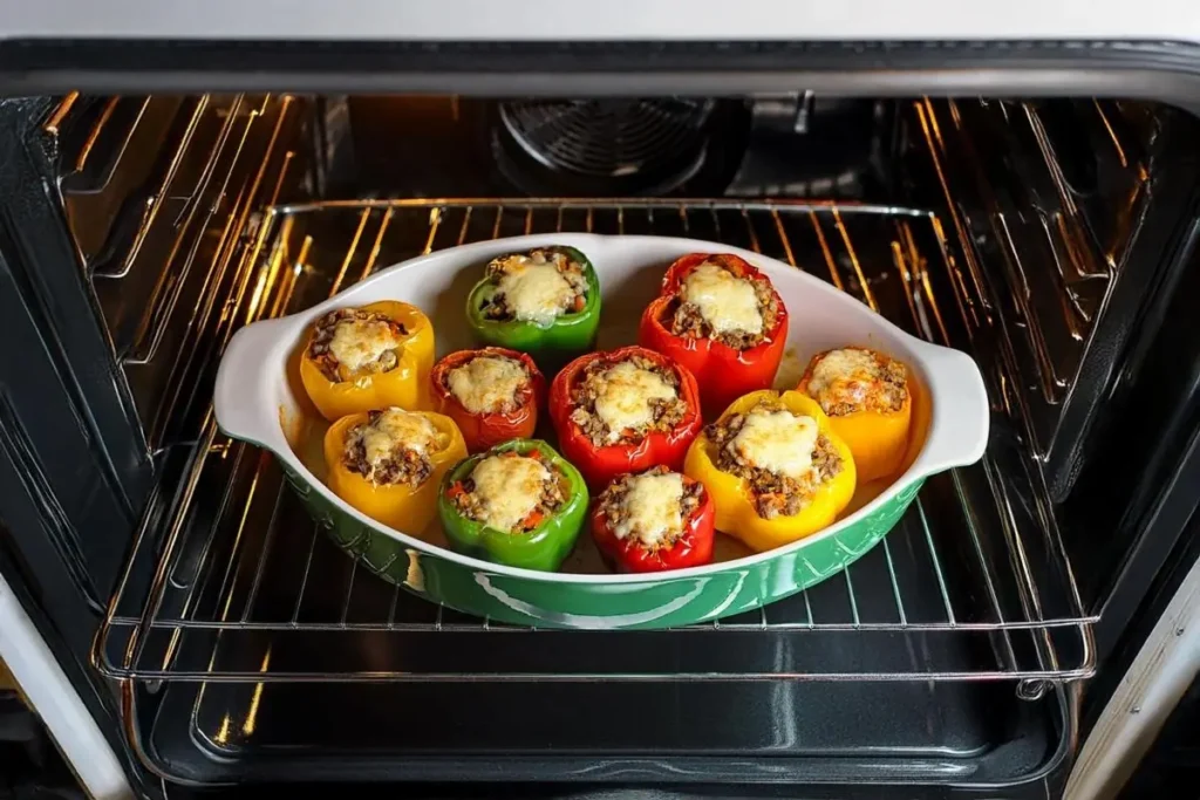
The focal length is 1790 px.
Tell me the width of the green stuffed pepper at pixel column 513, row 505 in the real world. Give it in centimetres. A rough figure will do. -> 7
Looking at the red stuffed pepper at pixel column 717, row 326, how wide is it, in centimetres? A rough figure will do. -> 8
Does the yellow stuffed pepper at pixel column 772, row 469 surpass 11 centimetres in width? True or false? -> False
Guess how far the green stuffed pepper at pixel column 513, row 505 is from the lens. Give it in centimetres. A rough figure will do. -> 88
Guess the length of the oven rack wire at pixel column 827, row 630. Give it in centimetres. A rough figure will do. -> 49
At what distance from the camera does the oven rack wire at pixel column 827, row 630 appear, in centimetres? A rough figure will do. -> 94
